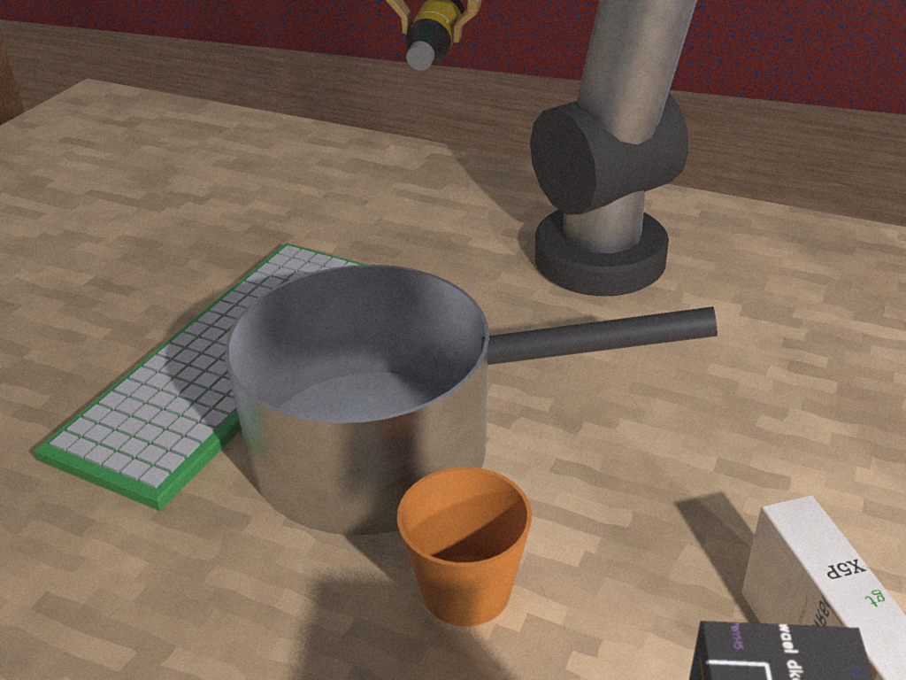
What's the camera's distance to the cup located at column 464, row 533? 28.6 inches.
The bottle located at column 432, row 33: less than 30 inches from camera? Answer yes or no. No.
So how far away from us is the point at column 195, row 444 in this picture? 32.3 inches.
The keyboard located at column 172, row 399 and the point at column 876, row 649: which one is nearer to the camera? The point at column 876, row 649.
In terms of distance to the camera, which is greater: the pot located at column 380, row 369 or the point at column 893, row 163? The point at column 893, row 163.
